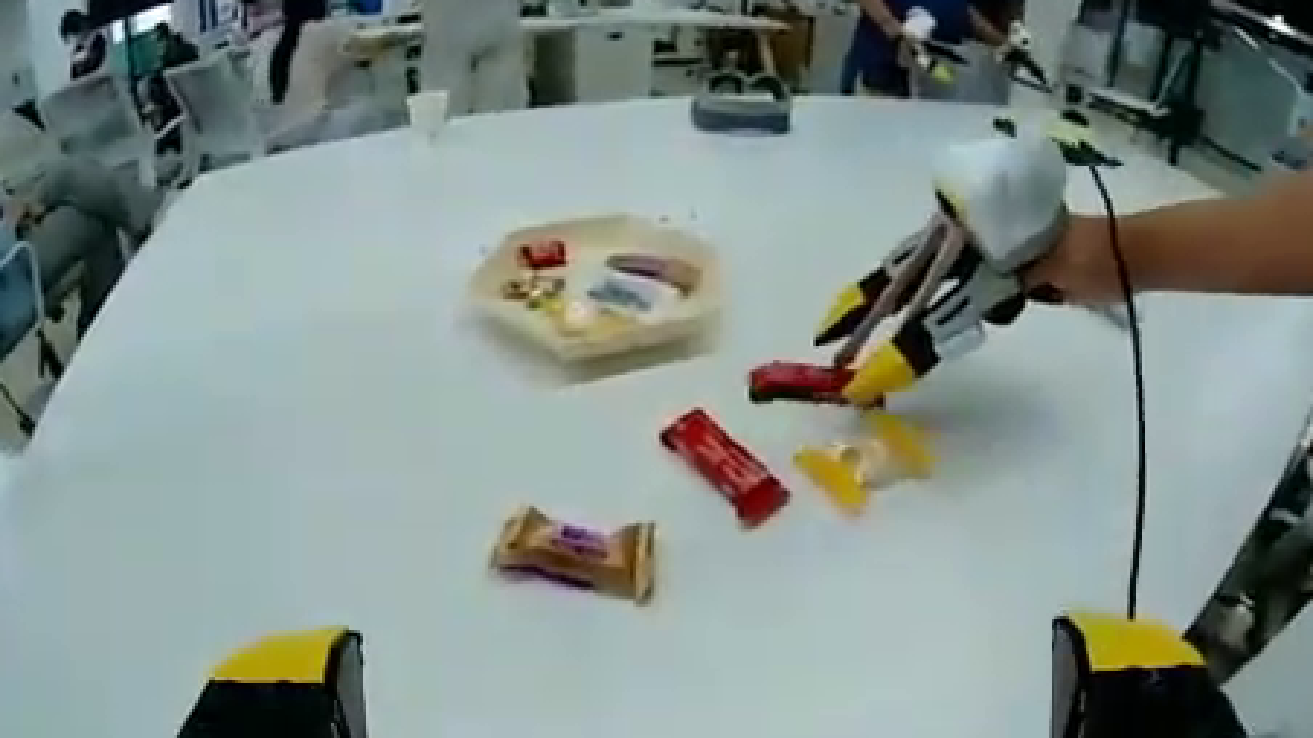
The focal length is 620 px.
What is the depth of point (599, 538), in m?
0.291
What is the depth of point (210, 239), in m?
0.598
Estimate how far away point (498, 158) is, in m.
0.826
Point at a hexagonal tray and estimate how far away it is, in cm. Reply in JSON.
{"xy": [594, 239], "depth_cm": 57.9}
